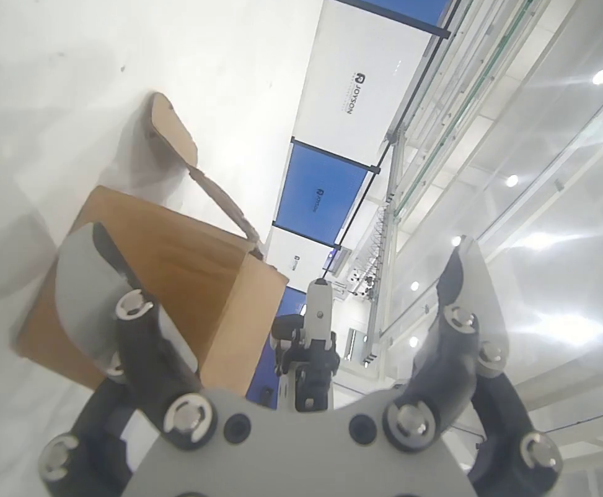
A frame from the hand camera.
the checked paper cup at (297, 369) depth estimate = Checked paper cup not found.
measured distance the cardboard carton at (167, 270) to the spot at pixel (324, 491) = 0.4 ft.
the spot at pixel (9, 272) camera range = 0.4 ft.
